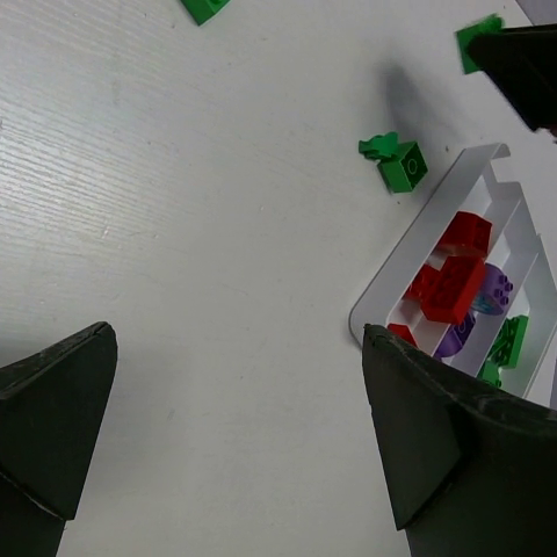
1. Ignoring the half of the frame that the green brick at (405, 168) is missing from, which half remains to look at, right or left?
Right.
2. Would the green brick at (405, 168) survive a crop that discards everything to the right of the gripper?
No.
